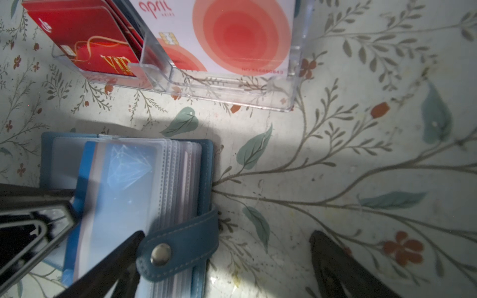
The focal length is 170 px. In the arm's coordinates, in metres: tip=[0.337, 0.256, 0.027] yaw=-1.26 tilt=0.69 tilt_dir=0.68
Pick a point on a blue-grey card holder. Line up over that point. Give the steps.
Blue-grey card holder: pixel (192, 236)
Going straight down, the gripper lands at: (235, 231)
Error right in the image ≈ -0.015 m
Error up in the image ≈ 0.005 m, ignoring height (the point only appears below the landing spot because of the viewpoint)
Image right, in the arm's axes = (cos(yaw), sin(yaw)) = (cos(-1.26), sin(-1.26)) = (0.306, -0.952)
Image up, in the arm's axes = (-sin(yaw), cos(yaw)) = (0.952, 0.306)
Move = error right · image right + error up · image up = -0.015 · (0.306, -0.952) + 0.005 · (0.952, 0.306) = (0.000, 0.016) m
Goal = tip + move = (0.337, 0.256) + (0.000, 0.016) = (0.337, 0.272) m
Distance to move = √(0.000² + 0.016²) = 0.016 m
Lined up already (within 0.02 m)? 0.016 < 0.02, so yes
